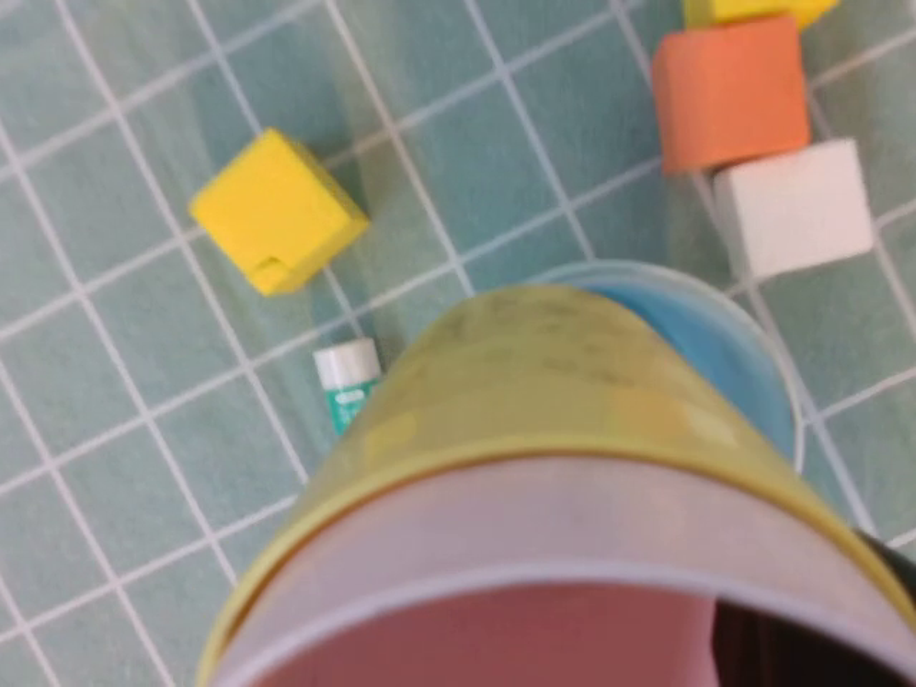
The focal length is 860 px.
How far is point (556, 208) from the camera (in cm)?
26.8
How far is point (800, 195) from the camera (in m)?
0.24
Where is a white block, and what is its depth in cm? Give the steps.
Pixel: (795, 205)
Opposite edges: (780, 157), (809, 266)
Apparent span = √((809 - 780)² + (266 - 157)²) = 113 px
Real span ≈ 3.1 cm
Distance from the camera = focal length × real span / apparent span = 860 × 3.1 / 113 = 23.6 cm
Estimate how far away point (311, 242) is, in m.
0.25
